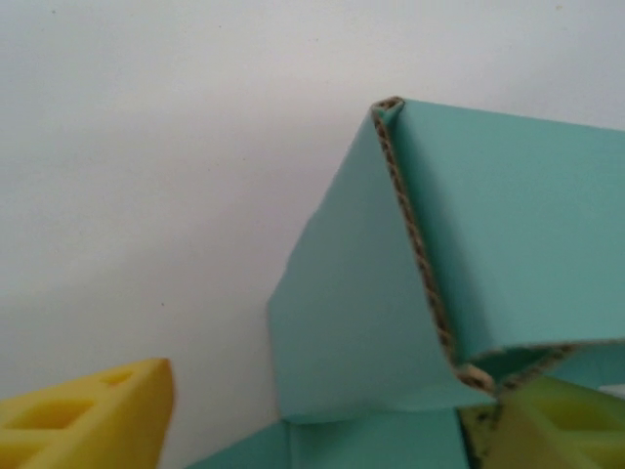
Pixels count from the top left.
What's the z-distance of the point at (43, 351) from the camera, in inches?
5
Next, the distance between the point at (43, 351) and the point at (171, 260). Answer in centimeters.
5
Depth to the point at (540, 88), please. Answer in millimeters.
241
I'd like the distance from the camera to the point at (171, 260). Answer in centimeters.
14
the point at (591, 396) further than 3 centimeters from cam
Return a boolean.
true
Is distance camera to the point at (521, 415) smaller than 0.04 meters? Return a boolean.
false
